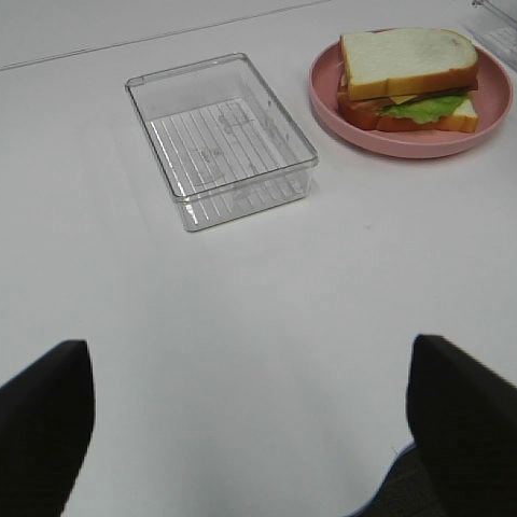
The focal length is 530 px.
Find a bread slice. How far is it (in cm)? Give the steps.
Location: (397, 61)
Edge pixels: (345, 67), (476, 53)
Apparent span = sqrt((476 - 345)**2 + (67 - 53)**2) = 132 px
Actual span ~ 13.2 cm
Distance from the camera = focal length * actual span / apparent span = 530 * 13.2 / 132 = 53.0 cm
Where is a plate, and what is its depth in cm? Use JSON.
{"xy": [491, 99], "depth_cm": 56.0}
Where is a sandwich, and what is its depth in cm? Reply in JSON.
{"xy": [407, 80], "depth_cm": 52.2}
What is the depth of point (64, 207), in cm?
49.9
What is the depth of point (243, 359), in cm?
39.2
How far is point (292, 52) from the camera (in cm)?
66.3
